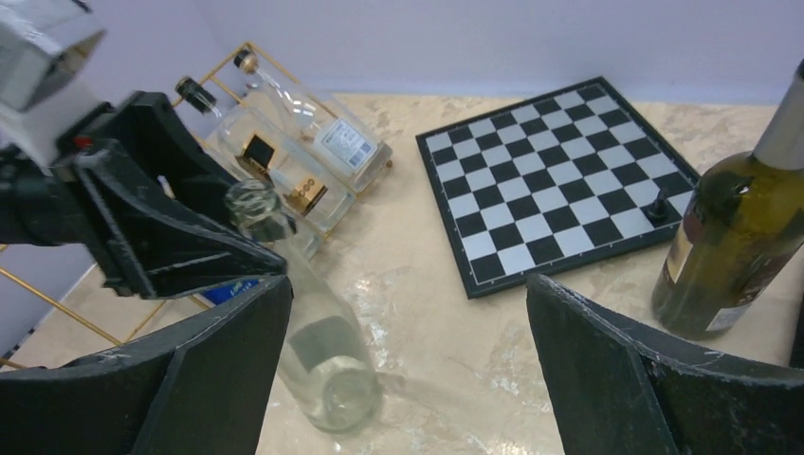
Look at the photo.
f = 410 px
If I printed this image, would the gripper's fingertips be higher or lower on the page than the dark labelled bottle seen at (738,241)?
In the image, the gripper's fingertips appear lower than the dark labelled bottle seen at (738,241).
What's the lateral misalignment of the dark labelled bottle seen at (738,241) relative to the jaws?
The TCP must translate sideways to align with the dark labelled bottle seen at (738,241), by 232 mm right.
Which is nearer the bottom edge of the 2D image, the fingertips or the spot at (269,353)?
The spot at (269,353) is nearer the bottom of the 2D image than the fingertips.
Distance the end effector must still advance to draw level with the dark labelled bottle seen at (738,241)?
In the pointing direction, the distance still to close between the jaws and the dark labelled bottle seen at (738,241) is 109 mm.
